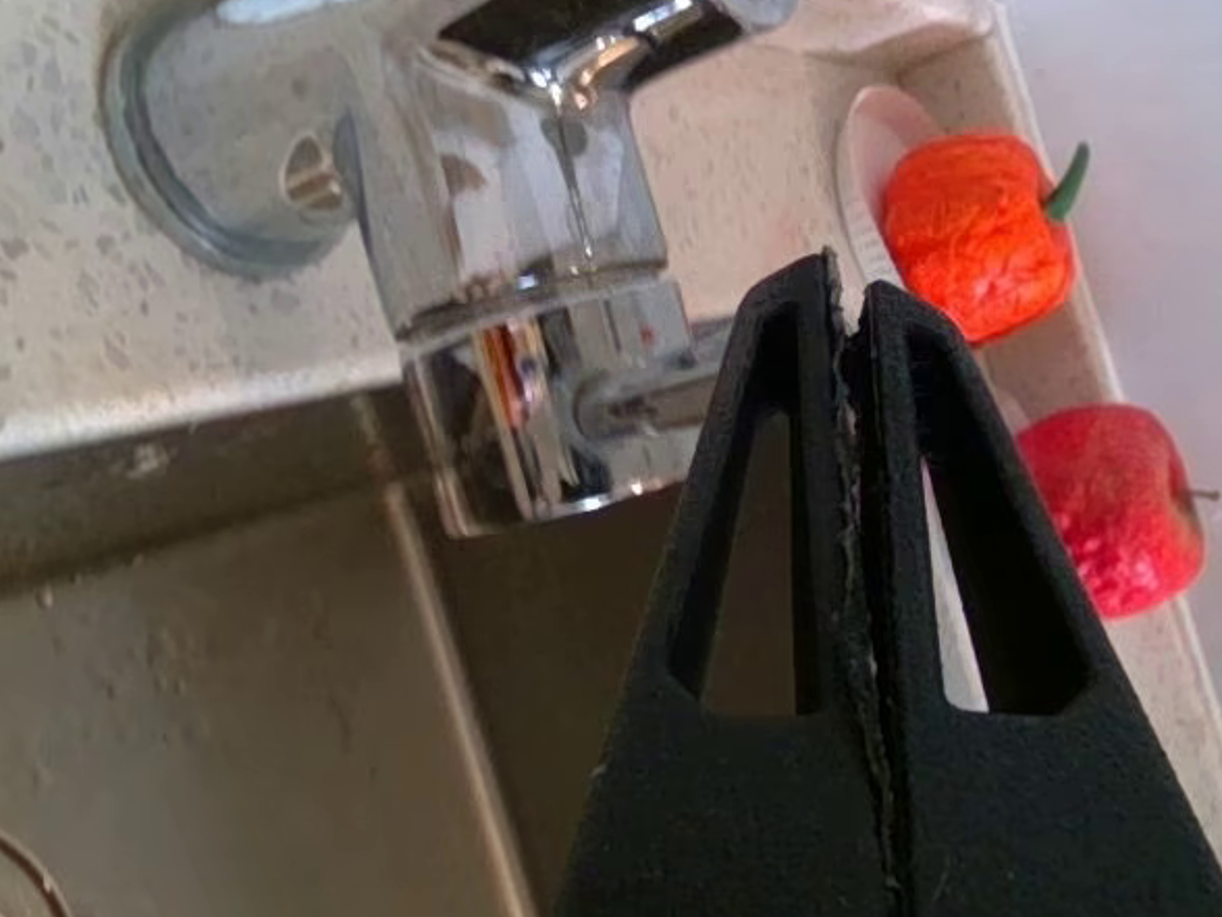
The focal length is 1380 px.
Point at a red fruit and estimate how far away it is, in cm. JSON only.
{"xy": [1100, 452], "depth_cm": 47.1}
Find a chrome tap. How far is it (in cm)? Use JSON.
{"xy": [389, 88], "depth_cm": 21.6}
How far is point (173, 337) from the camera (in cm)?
23.1
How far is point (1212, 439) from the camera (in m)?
0.531
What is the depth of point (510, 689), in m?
0.554
